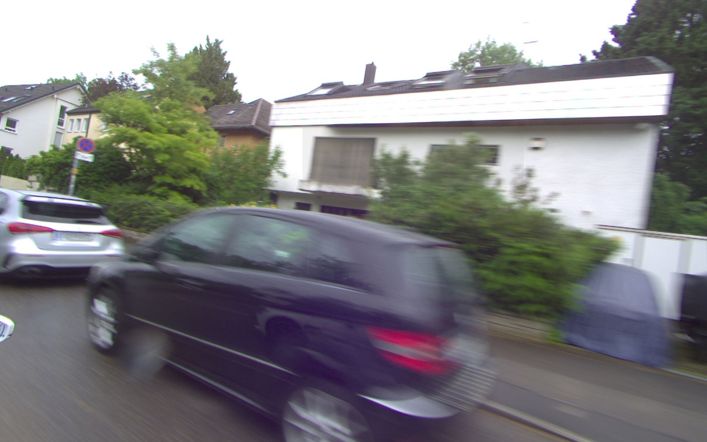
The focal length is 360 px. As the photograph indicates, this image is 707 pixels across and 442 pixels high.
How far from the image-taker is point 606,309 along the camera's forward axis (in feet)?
18.9

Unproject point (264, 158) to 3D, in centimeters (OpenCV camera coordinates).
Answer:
(-333, -258, 1345)

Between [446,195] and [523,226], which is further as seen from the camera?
[446,195]

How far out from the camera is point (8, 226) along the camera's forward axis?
5336mm

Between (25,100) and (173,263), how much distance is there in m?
48.2

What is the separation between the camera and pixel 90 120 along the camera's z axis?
29.3 m

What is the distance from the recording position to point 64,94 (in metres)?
39.3

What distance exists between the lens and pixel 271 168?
1388 centimetres

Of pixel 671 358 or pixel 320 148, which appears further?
pixel 320 148

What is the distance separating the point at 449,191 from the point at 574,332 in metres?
3.30

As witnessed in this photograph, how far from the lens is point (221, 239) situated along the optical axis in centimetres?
301

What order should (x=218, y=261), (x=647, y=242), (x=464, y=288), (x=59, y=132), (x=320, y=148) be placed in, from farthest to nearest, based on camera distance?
(x=59, y=132), (x=320, y=148), (x=647, y=242), (x=218, y=261), (x=464, y=288)

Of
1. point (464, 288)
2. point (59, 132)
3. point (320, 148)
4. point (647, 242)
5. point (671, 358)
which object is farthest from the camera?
point (59, 132)

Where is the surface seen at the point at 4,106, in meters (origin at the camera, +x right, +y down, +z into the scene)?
(-34.87, -11.90, 36.14)

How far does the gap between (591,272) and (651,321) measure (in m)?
1.26

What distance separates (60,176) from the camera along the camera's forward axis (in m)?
15.8

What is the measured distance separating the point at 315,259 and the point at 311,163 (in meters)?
13.2

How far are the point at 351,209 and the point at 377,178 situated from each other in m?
6.31

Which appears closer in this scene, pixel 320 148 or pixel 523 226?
pixel 523 226

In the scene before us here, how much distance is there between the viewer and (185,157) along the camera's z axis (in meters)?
13.7

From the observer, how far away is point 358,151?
17.4m

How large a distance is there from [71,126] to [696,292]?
1611 inches

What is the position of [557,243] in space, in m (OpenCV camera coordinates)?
(3.16, 0.19, 5.67)
